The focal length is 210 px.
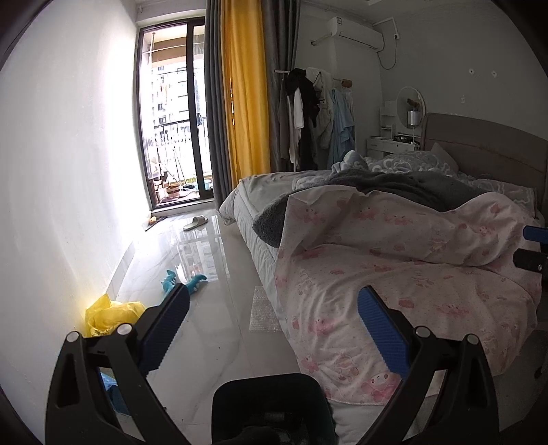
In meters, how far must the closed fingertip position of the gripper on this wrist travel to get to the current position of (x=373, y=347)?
0.236

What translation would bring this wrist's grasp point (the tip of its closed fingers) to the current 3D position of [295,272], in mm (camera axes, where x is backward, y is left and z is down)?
(-352, -55, 71)

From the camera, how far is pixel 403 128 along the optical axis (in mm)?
2023

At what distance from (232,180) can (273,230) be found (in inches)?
60.93

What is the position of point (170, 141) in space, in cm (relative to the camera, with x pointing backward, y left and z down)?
(-257.8, 145.6, -121.3)

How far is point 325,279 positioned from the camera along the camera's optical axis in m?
0.411

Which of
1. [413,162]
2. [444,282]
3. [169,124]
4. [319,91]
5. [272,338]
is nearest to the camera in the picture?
[444,282]

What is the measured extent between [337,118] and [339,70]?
0.776 meters

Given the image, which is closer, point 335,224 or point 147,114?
point 335,224

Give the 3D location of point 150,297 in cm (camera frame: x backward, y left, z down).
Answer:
(-95.6, 65.9, 38.0)

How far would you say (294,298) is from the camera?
46.4 centimetres

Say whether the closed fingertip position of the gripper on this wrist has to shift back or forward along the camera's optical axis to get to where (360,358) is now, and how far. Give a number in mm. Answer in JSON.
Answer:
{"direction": "forward", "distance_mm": 123}

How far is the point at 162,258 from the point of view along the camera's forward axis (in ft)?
4.318

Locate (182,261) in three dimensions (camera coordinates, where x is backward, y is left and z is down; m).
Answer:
(-1.274, 0.588, 0.224)

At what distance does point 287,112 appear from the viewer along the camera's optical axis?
1.739 m

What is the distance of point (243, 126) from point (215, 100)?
0.371 metres

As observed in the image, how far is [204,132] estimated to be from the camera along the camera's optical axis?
6.644 ft

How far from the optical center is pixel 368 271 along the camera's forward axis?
39.8cm

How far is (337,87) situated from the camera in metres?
1.855

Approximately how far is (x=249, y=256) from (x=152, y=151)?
190.9 cm

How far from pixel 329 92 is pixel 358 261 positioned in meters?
2.001

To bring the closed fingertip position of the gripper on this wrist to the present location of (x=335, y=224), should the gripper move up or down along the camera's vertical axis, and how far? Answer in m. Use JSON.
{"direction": "up", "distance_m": 0.041}

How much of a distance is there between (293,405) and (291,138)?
6.362 ft

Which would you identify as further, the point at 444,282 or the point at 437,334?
the point at 444,282

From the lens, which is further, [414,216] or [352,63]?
[352,63]

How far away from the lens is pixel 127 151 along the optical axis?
1.445 meters

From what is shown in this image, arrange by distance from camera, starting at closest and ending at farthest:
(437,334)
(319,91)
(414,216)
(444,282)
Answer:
(437,334)
(444,282)
(414,216)
(319,91)
